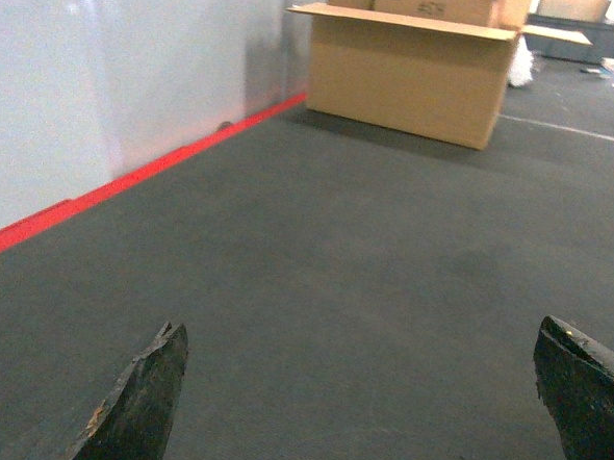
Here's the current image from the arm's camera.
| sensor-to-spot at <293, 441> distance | 0.332 m |
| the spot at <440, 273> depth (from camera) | 0.543 m |
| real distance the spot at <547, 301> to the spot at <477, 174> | 0.391 m |
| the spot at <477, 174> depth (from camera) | 0.839 m |
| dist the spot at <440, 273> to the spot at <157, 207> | 0.421 m |
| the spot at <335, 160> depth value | 0.844 m |
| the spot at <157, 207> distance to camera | 0.642 m |
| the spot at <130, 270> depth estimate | 0.511 m |
